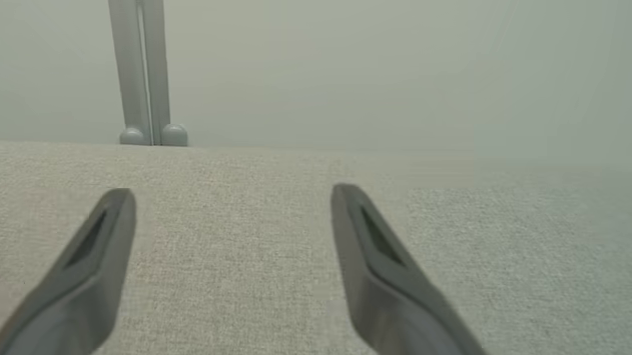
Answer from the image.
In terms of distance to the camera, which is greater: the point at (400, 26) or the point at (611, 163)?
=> point at (611, 163)
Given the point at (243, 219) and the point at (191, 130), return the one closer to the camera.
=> point at (243, 219)
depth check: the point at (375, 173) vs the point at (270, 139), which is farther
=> point at (270, 139)
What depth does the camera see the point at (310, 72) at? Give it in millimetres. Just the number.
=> 718
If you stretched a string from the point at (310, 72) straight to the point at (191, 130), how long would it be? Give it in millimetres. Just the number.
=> 204
